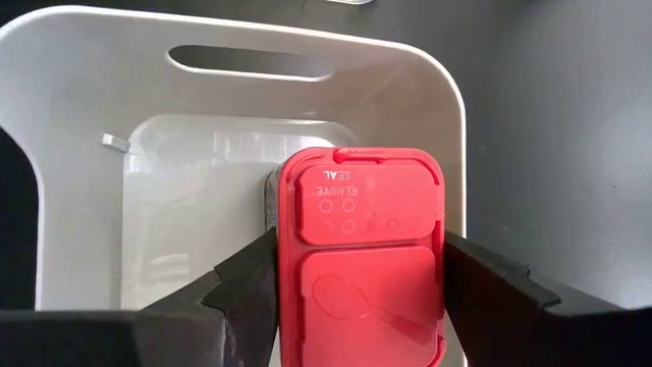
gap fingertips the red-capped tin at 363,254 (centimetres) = 2.1
